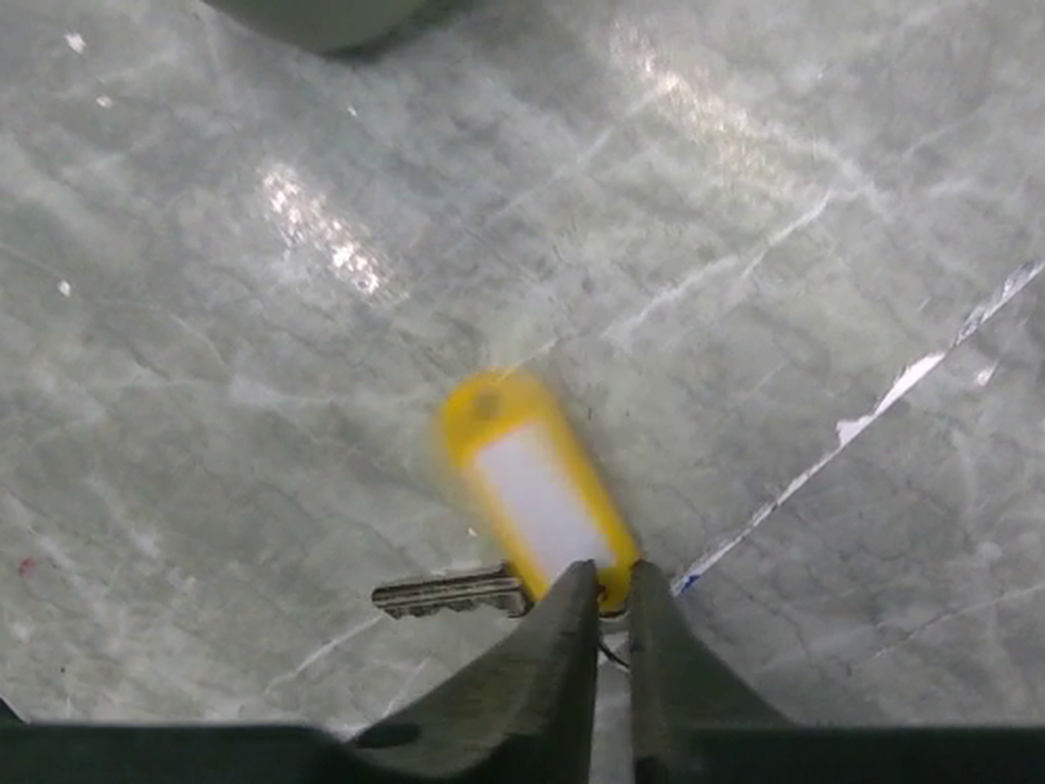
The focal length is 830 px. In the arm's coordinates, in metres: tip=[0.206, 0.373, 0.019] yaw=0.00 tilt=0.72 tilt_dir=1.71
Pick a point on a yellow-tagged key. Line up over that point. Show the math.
Yellow-tagged key: at (514, 452)
Going straight down, the gripper lands at: (617, 569)
Error right in the picture: about -0.018 m
Error up in the picture: about 0.023 m
Picture right, in the arm's axes = (cos(yaw), sin(yaw)) = (cos(0.00), sin(0.00)) = (1.000, 0.000)
Picture up, in the arm's axes = (-sin(yaw), cos(yaw)) = (0.000, 1.000)
Move = error right * picture right + error up * picture up = -0.018 * (1.000, 0.000) + 0.023 * (0.000, 1.000) = (-0.018, 0.023) m
Target = tip + move = (0.206, 0.373) + (-0.018, 0.023) = (0.188, 0.396) m
Length of the move = sqrt((-0.018)^2 + 0.023^2) = 0.029 m
Lined up before moving (within 0.02 m)? 0.029 >= 0.02, so no
